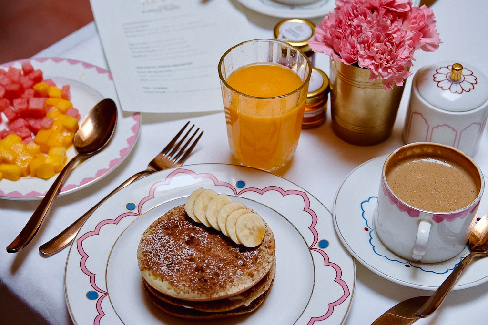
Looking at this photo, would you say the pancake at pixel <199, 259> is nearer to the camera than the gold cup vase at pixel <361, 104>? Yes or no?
Yes.
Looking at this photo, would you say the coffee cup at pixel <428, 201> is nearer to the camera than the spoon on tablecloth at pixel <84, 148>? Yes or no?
Yes.
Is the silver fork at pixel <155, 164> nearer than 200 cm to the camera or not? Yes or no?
Yes.
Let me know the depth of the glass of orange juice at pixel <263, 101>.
60.8 cm.
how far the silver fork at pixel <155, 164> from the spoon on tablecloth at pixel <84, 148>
7.2 cm.
